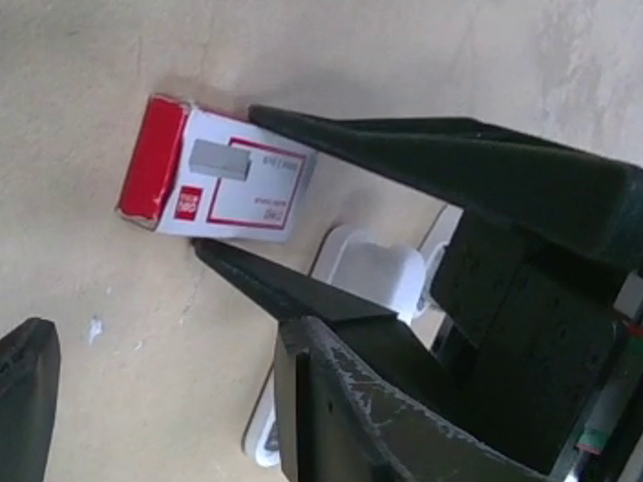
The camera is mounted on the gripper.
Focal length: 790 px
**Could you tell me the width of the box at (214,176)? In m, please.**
It measures about 0.037 m.

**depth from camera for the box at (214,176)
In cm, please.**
The box at (214,176) sits about 23.2 cm away.

